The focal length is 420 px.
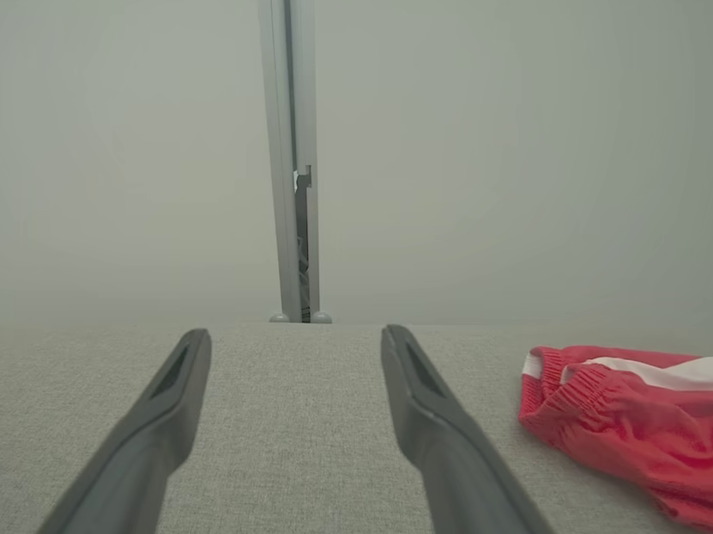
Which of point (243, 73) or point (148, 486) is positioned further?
point (243, 73)

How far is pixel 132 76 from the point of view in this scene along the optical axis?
0.611 m

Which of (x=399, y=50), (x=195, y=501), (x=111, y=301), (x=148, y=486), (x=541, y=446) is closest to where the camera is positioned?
(x=148, y=486)

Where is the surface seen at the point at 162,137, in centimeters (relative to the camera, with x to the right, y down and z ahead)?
(-30.1, -20.3, 64.1)

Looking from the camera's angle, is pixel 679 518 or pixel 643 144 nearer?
pixel 679 518

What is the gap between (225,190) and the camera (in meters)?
0.674

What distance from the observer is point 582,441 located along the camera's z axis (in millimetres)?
252

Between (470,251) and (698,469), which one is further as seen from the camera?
(470,251)

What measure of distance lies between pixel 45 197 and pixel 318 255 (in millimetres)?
479

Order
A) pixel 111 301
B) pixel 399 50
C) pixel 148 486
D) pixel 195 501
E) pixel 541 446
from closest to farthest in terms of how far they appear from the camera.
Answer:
pixel 148 486
pixel 195 501
pixel 541 446
pixel 399 50
pixel 111 301

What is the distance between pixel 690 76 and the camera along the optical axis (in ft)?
2.080

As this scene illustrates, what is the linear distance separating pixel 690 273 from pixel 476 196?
0.361m

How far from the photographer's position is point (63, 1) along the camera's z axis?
22.51 inches

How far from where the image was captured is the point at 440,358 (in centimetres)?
38.9

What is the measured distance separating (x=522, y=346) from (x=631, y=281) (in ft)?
1.400

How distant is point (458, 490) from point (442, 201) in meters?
0.648

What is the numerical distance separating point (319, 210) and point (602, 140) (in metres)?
0.413

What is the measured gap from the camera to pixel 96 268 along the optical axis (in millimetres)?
708

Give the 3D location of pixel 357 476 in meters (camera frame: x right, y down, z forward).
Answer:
(0.001, 0.125, 0.246)

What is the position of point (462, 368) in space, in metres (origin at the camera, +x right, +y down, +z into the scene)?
(0.088, 0.086, 0.371)

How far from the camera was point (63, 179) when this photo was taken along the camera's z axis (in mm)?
655

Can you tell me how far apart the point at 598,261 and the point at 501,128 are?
26.4 cm

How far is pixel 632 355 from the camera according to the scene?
344 millimetres
